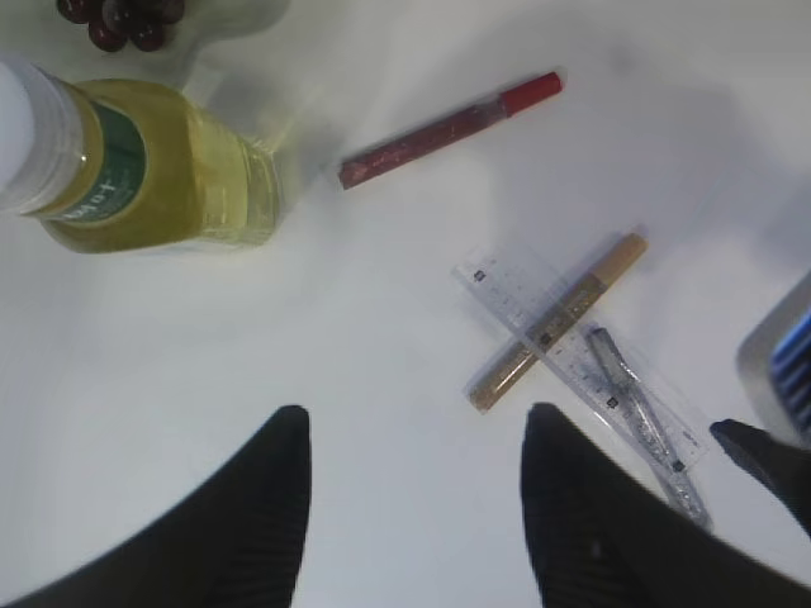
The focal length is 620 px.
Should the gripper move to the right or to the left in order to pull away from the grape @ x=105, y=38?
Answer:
right
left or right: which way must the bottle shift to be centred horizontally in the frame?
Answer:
right
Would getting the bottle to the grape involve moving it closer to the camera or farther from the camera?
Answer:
farther
